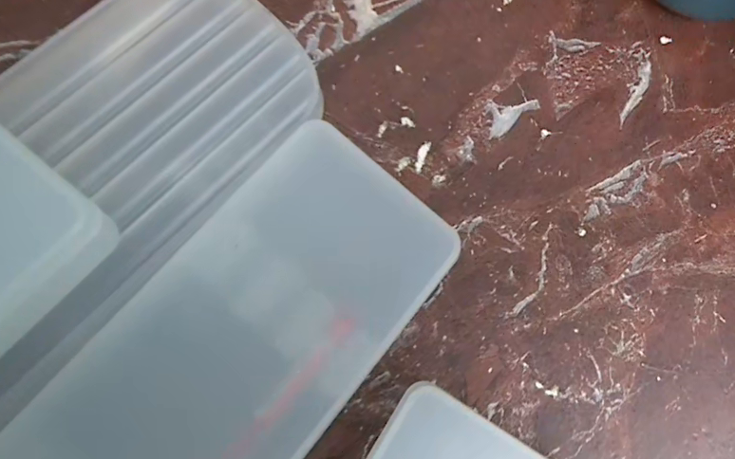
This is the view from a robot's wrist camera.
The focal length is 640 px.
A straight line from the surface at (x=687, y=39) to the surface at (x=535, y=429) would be 0.18 metres long.
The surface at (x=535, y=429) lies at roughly 0.23 metres from the camera.
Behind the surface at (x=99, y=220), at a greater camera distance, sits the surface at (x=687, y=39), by 0.05 metres.
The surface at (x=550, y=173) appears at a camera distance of 0.25 metres.
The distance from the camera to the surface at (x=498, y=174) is 0.25 metres.
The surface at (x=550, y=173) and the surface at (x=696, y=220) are 0.07 metres apart.
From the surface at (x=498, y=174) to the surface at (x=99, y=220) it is 0.13 metres.
